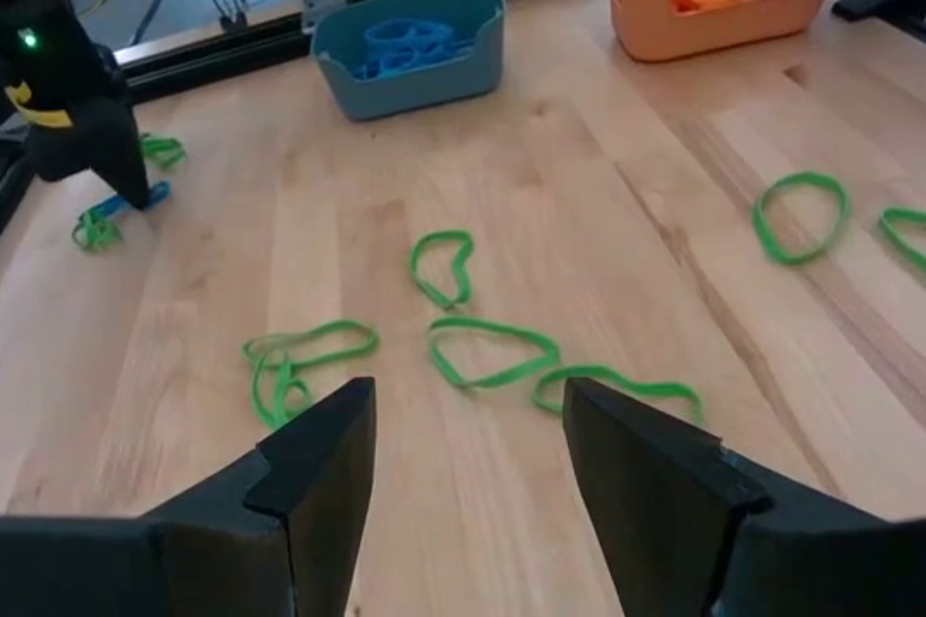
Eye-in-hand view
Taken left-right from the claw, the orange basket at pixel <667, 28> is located 6.6 inches to the right.
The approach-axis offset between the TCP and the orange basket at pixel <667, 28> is 13.9 inches.
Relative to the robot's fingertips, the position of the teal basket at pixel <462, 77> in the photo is higher.
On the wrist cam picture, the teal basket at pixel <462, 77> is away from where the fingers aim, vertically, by 3.2 inches up.
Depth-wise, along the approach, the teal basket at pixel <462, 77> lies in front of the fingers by 14.7 inches.
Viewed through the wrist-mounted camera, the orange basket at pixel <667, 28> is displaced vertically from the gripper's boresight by 4.5 inches up.
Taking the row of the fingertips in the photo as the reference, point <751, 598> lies below it.
